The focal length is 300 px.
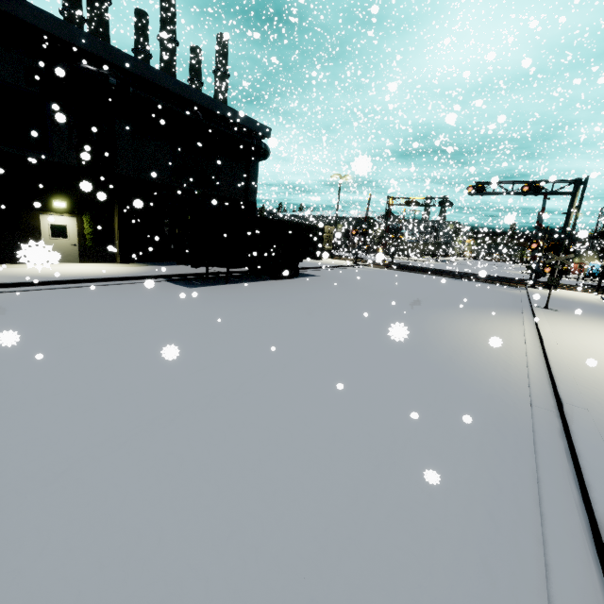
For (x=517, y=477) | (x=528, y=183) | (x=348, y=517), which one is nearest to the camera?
(x=348, y=517)

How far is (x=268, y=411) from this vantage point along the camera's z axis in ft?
15.6

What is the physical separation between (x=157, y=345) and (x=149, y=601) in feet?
17.3

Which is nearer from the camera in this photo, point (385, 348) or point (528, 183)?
point (385, 348)

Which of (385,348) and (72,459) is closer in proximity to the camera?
(72,459)

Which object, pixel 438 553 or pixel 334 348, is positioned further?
pixel 334 348

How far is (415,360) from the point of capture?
748 centimetres

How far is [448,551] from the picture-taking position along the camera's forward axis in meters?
2.79

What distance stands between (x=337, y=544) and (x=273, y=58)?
10.5 meters

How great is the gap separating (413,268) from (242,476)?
35185 mm

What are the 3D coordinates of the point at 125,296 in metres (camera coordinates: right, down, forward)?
(-6.47, -0.19, 11.10)

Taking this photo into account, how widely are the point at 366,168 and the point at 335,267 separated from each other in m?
26.9

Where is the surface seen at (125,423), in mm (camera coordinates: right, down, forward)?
(-2438, 1671, 4160)

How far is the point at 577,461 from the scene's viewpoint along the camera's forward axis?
3916 millimetres

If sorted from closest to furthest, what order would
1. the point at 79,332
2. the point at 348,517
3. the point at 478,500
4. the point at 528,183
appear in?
1. the point at 348,517
2. the point at 478,500
3. the point at 79,332
4. the point at 528,183

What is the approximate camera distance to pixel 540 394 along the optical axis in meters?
6.03

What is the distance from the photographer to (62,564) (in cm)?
240

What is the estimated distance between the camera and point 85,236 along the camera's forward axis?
1619cm

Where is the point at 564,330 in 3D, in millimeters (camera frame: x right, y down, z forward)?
(9505, 1041, 10922)

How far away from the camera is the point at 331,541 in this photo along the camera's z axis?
9.17 ft

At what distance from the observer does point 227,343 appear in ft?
24.5

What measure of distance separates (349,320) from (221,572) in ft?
28.5

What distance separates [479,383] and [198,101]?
21.3m
